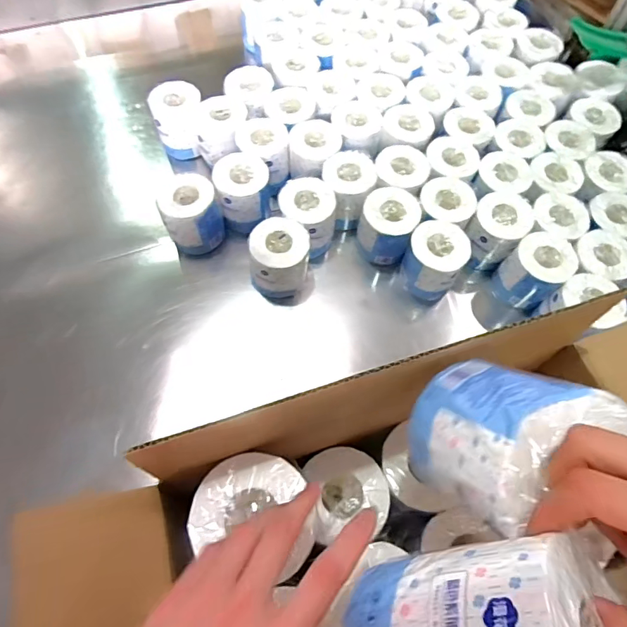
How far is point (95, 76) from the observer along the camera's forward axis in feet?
4.088

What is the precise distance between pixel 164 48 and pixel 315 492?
132.9 centimetres

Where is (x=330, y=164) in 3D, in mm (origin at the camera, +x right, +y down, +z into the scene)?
(31, -266, 808)

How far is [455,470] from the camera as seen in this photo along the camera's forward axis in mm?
271

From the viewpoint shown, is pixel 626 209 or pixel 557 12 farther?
pixel 557 12

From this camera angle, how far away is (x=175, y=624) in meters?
0.216

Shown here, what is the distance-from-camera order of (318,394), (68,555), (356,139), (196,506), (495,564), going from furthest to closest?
(356,139) → (318,394) → (196,506) → (68,555) → (495,564)

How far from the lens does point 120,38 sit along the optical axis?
3.914 feet

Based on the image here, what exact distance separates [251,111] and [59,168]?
2.712ft

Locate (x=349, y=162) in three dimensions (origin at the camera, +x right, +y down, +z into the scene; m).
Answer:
(0.065, -0.269, 0.808)

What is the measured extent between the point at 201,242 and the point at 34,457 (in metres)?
0.458

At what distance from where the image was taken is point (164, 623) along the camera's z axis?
21.7 centimetres

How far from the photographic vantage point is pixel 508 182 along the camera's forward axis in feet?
2.657

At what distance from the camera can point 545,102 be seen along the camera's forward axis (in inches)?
35.06

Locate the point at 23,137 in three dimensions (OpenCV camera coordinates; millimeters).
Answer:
(-832, -506, 1302)

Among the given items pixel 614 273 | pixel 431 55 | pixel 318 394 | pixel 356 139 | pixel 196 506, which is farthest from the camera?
pixel 431 55

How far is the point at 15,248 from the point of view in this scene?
101.3 centimetres

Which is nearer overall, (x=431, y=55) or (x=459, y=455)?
(x=459, y=455)

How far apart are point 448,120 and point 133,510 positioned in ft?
2.764

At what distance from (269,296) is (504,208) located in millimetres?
434

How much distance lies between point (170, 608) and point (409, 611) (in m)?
0.116

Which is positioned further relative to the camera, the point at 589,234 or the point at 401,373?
the point at 589,234

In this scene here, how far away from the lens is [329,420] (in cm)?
40.4
